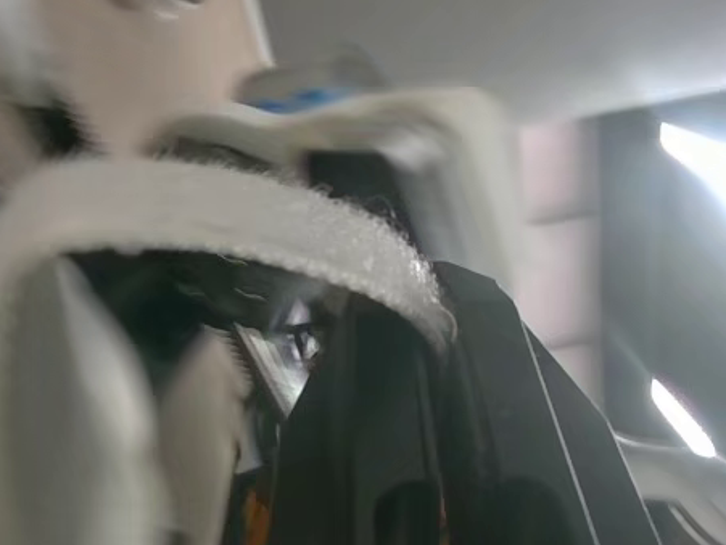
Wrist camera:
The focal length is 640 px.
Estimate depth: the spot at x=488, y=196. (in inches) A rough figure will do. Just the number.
5

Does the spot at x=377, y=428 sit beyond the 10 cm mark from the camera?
no

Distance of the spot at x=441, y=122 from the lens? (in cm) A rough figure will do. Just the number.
11

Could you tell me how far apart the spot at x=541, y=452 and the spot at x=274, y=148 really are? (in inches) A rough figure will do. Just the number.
4

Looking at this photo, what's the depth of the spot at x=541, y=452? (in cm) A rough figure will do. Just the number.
6

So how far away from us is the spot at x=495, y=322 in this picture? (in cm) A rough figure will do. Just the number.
7

